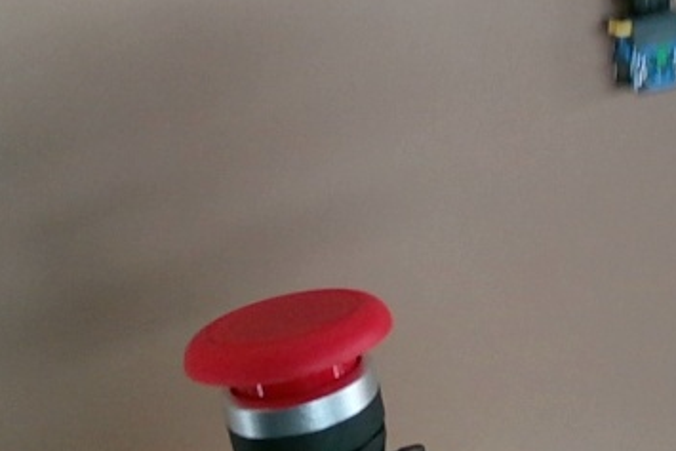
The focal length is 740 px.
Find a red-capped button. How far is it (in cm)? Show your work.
Position in the image: (282, 351)
Endpoints: (197, 380), (388, 316)
Apparent size = sqrt((388 - 197)**2 + (380 - 316)**2) = 201 px
Real size ~ 3.8 cm
Distance from the camera = focal length * real size / apparent size = 740 * 3.8 / 201 = 14.0 cm
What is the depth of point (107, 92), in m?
0.39
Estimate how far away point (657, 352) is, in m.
0.50
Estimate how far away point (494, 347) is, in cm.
47.6
